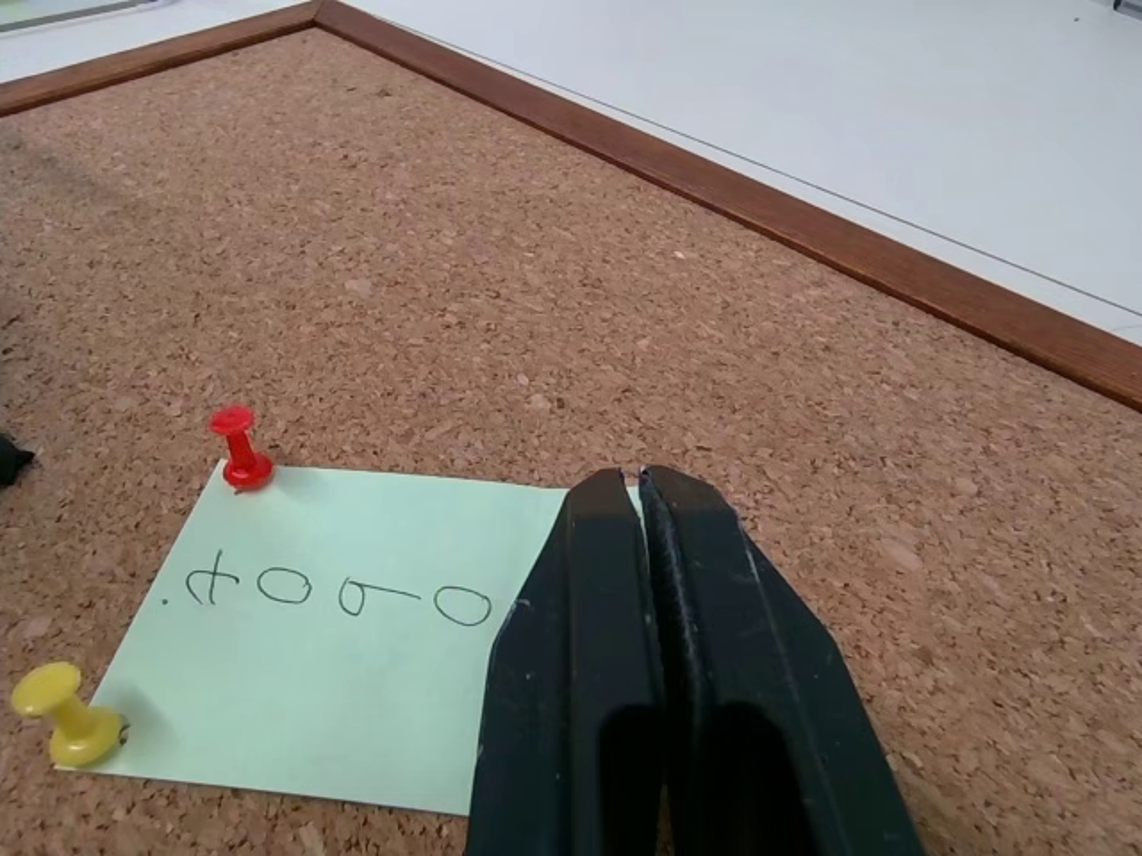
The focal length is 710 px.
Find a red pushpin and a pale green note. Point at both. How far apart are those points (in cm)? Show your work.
Red pushpin: pixel (247, 471), depth: about 11.9 cm
Pale green note: pixel (318, 667), depth: about 9.9 cm
Gap across the image: about 3.3 cm
Depth gap = 11.9 - 9.9 = 2.0 cm
Total distance = sqrt(gap across the image^2 + depth gap^2) = sqrt(3.3^2 + 2.0^2) = 3.9 cm
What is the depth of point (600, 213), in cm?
17.9
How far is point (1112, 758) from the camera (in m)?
0.09
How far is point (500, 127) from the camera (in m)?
0.21
